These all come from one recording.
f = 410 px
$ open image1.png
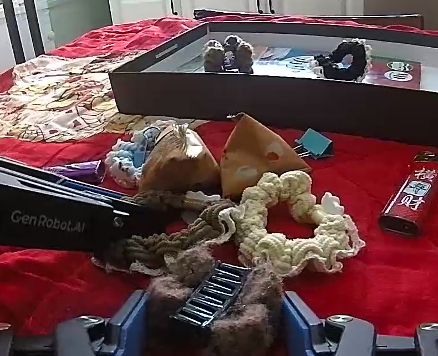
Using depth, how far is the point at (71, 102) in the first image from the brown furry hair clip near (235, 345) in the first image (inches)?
15
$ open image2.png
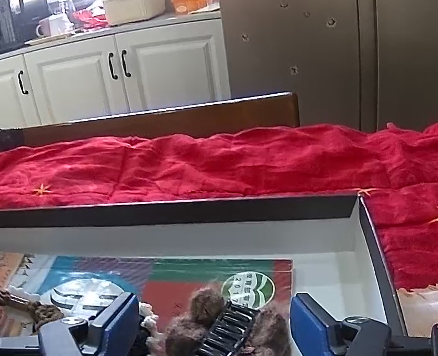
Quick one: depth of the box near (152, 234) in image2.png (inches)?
10
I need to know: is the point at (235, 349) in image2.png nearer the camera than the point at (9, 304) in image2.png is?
Yes.
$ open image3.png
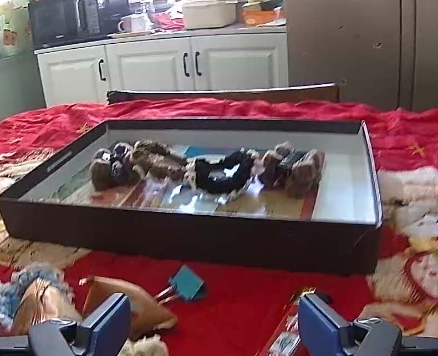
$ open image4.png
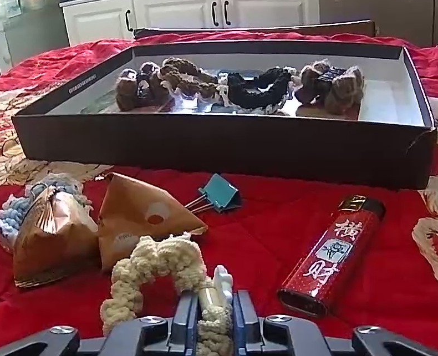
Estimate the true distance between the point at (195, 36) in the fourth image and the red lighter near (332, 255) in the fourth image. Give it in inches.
21
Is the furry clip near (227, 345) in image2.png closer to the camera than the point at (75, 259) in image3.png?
Yes.
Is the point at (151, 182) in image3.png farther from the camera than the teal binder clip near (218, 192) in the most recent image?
Yes.
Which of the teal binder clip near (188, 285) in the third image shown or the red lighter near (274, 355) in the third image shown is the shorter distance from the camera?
red lighter
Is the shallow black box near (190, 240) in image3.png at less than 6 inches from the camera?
No.
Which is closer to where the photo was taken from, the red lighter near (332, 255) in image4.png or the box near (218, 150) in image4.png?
red lighter
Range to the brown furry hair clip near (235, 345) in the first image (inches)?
5
